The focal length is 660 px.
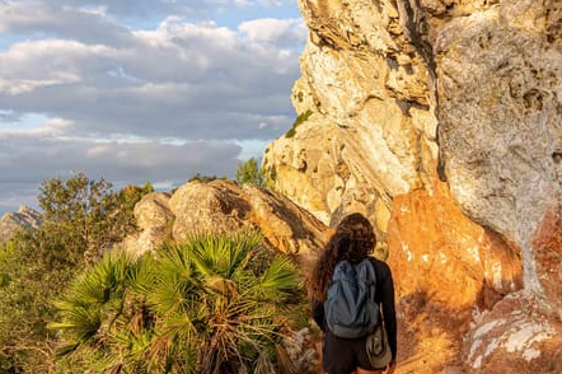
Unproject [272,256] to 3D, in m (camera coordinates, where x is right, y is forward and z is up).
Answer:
(-0.16, 13.75, -1.45)

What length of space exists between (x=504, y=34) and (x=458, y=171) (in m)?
2.00

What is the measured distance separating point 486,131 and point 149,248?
500 inches

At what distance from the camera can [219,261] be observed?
31.1 feet

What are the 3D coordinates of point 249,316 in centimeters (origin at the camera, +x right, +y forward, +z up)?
(-43, 923, -181)

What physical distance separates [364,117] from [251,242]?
864 centimetres

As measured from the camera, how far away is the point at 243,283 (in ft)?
31.0

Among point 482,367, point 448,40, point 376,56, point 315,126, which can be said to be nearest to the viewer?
point 482,367

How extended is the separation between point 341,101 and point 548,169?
39.2 ft

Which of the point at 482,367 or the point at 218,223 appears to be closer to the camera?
the point at 482,367

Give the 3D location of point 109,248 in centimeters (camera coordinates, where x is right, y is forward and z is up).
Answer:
(-454, 1783, -166)

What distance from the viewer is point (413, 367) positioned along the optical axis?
9876mm

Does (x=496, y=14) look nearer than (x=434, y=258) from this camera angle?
Yes

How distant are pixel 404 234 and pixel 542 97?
665 centimetres

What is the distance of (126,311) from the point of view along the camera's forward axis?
9.85m

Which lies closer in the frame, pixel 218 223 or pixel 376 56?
pixel 376 56

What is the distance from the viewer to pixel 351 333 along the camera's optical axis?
5.29 meters

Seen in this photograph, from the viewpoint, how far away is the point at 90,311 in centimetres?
1015

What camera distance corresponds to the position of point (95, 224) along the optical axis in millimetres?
18328

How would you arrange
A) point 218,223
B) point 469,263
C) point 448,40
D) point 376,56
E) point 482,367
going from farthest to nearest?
point 218,223 → point 376,56 → point 469,263 → point 448,40 → point 482,367

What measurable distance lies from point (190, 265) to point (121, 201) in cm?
1084

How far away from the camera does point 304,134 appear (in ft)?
98.7

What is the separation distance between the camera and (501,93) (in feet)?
26.3
